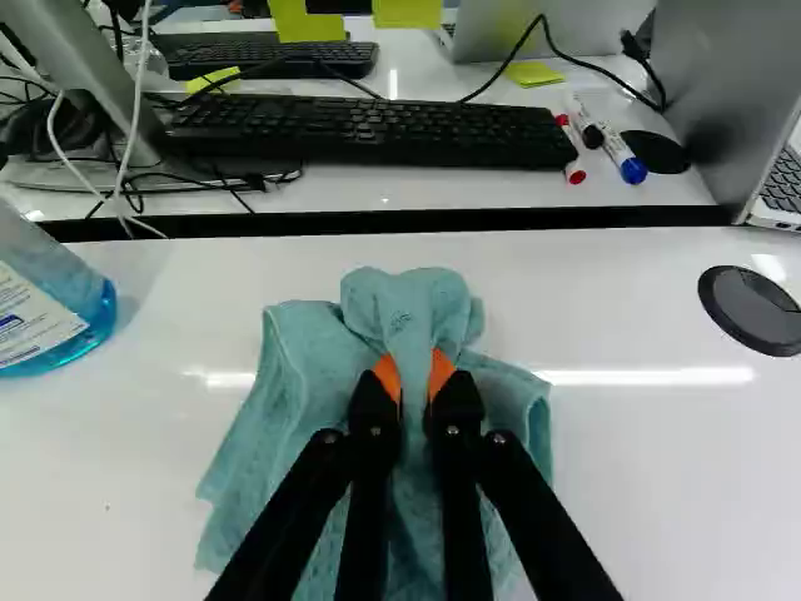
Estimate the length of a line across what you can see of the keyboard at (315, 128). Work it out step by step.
Physical size ≈ 41.9 cm
Opposite edges: (172, 122), (568, 140)
Apparent size = √((568 − 172)² + (140 − 122)²) = 396 px
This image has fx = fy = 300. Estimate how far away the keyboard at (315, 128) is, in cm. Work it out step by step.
Depth = focal length × physical size / apparent size = 300 × 41.9 / 396 = 31.7 cm
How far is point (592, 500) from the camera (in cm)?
17.1
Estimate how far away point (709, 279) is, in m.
0.254
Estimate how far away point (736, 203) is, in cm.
27.3
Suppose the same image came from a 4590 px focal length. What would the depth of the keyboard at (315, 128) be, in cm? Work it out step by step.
Depth = focal length × physical size / apparent size = 4590 × 41.9 / 396 = 485.7 cm
